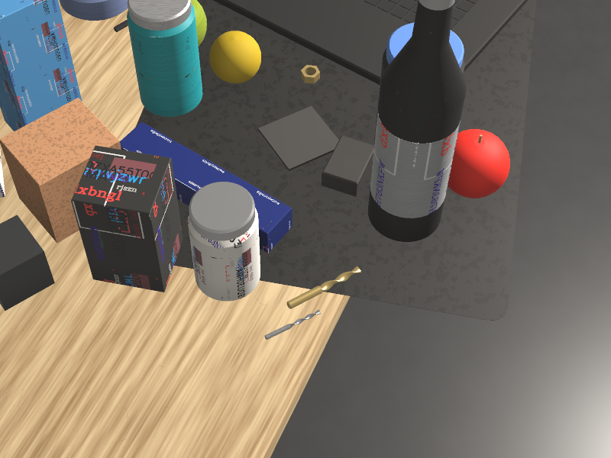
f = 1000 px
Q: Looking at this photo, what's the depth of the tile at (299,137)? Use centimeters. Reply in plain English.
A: The camera is 109.7 cm from the tile at (299,137).
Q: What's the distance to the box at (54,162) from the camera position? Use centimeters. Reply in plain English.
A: Roughly 95.4 cm.
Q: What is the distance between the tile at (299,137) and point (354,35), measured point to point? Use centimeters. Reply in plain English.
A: Around 16.8 cm.
